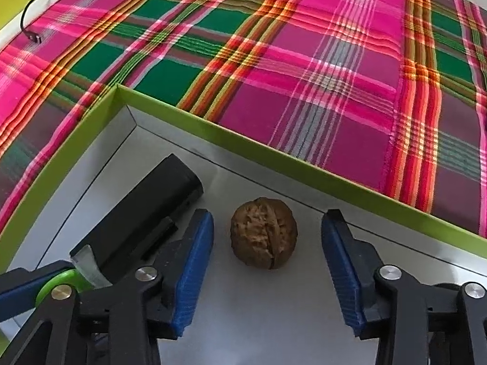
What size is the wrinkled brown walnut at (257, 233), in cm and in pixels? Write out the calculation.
Actual size ≈ 2.7 cm
Endpoints: (230, 233), (298, 233)
Size in pixels = 298 − 230 = 68 px
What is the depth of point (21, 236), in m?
0.099
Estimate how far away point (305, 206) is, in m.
0.137
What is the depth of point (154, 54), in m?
0.199
